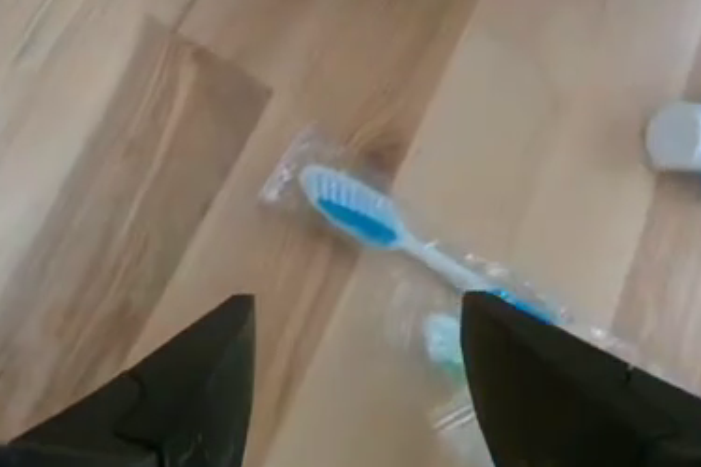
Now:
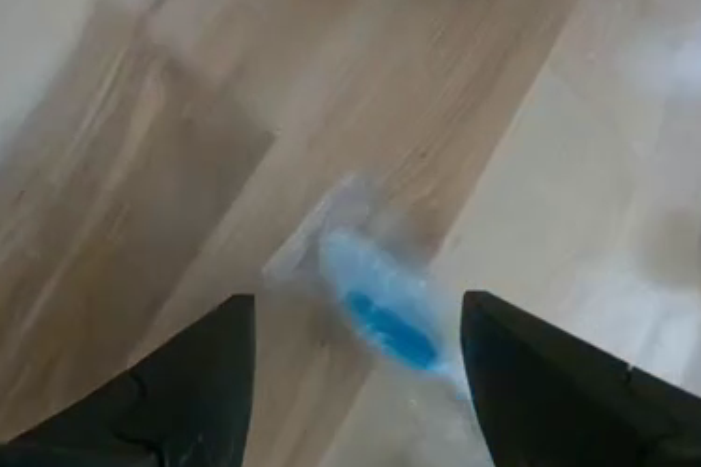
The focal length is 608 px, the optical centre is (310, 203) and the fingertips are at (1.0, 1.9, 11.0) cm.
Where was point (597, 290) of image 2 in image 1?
[546, 180]
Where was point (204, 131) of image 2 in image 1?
[223, 93]
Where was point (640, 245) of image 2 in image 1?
[579, 142]
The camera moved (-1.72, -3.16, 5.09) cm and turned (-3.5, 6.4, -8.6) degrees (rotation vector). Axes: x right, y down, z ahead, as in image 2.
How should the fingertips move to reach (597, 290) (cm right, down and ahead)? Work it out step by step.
In image 1: (546, 180)
Lens distortion: small
Corrected for the turn = (546, 180) rotated by (3.5, -6.4, 8.6) degrees = (475, 174)
Disparity in x = 475 - 597 = -122 px
Pixels from centre = 475 - 310 = 165 px
Depth = (focal length * move right - pixels from centre * move ahead) / disparity = (608 * (-1.72) - 165 * 5.09) / (-122) = (-1045.76 - 839.85) / (-122) = -1885.61 / (-122) = 15.5 cm
Right of the camera = (x - centre x) * depth / focal length = (597 - 310) * 15.5 / 608 = 7.3 cm
Down from the camera = (y - centre y) * depth / focal length = (290 - 203) * 15.5 / 608 = 2.2 cm
Offset = (right, down, depth) - fingertips = (7.3, 2.2, 15.5) - (1.0, 1.9, 11.0) = (6.3, 0.3, 4.5) cm
Between the fingers? no
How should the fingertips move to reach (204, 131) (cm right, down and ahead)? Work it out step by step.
In image 1: (223, 93)
Lens distortion: small
Corrected for the turn = (223, 93) rotated by (3.5, -6.4, 8.6) degrees = (172, 34)
Disparity in y = 34 - 131 = -97 px
Pixels from centre = 34 - 203 = -169 px
Depth = (focal length * move down - pixels from centre * move ahead) / disparity = (608 * (-3.16) - (-169) * 5.09) / (-97) = (-1921.28 - (-860.21)) / (-97) = -1061.07 / (-97) = 10.9 cm
Right of the camera = (x - centre x) * depth / focal length = (204 - 310) * 10.9 / 608 = -1.9 cm
Down from the camera = (y - centre y) * depth / focal length = (131 - 203) * 10.9 / 608 = -1.3 cm
Offset = (right, down, depth) - fingertips = (-1.9, -1.3, 10.9) - (1.0, 1.9, 11.0) = (-2.9, -3.2, -0.1) cm
Between the fingers? no
